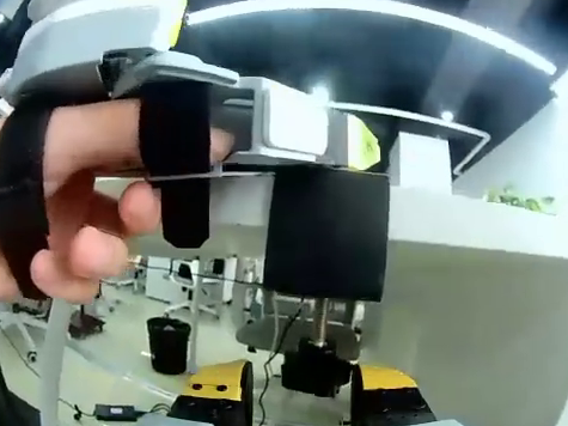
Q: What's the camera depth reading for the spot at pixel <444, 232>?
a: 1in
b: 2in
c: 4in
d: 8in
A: c
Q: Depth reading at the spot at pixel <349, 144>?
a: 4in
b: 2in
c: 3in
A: a
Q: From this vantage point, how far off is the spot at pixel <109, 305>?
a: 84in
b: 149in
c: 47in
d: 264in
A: a
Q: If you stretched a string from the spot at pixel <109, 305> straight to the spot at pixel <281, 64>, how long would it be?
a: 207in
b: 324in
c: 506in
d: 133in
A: d
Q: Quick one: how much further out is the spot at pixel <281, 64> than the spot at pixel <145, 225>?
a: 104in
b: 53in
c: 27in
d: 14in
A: a
